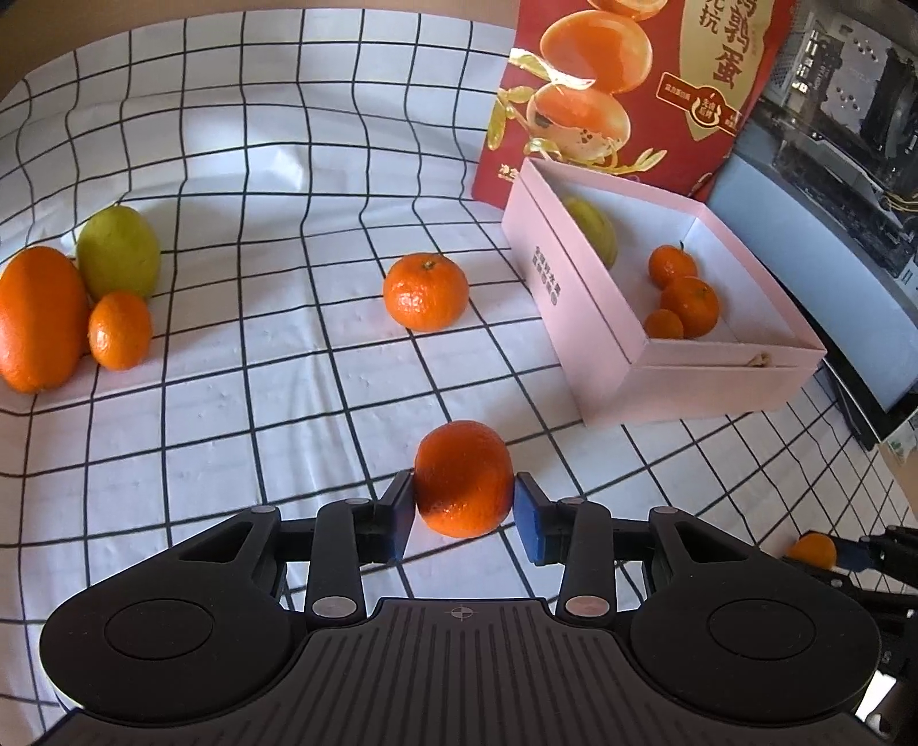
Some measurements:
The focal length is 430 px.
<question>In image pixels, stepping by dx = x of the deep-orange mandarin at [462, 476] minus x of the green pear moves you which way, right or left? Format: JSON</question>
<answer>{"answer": "right"}</answer>
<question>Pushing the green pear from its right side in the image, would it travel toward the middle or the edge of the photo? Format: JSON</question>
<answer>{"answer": "the edge"}</answer>
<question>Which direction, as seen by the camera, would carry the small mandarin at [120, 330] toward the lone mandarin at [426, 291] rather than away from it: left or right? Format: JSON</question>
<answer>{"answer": "right"}</answer>
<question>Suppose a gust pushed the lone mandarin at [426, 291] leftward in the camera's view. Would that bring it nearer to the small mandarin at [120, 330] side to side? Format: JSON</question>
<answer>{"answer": "yes"}</answer>
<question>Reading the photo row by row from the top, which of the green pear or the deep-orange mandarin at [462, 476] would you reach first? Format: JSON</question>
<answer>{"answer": "the green pear"}</answer>
